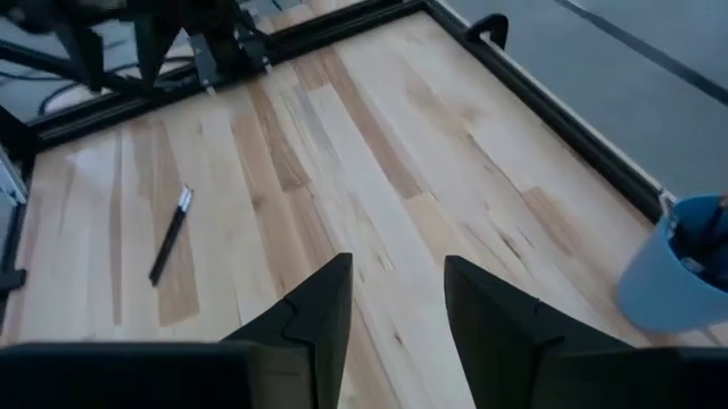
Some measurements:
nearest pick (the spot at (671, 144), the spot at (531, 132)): The spot at (531, 132).
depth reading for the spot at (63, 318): 43 cm.
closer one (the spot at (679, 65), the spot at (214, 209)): The spot at (214, 209).
